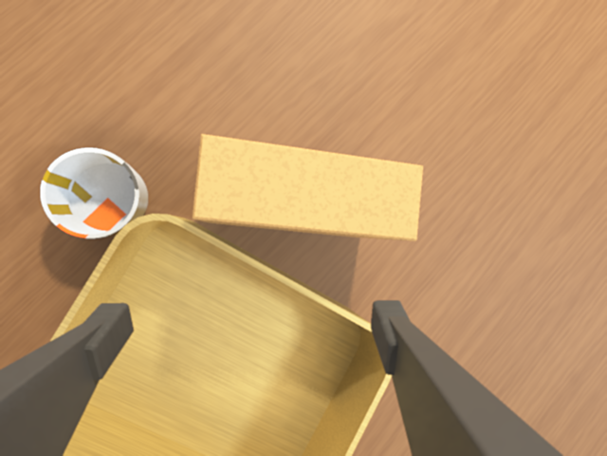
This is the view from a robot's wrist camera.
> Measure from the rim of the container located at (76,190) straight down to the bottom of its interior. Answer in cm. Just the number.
2.0
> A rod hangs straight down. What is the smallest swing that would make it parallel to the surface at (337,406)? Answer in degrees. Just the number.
0
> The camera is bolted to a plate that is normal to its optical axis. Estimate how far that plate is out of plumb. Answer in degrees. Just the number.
80
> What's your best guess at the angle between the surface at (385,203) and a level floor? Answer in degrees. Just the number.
0
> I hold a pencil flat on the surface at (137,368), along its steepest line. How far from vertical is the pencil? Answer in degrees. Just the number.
90
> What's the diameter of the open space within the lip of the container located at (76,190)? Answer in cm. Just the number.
3.6
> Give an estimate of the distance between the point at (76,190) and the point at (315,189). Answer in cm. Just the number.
12.3
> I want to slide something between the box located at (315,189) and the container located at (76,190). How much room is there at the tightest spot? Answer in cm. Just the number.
3.0
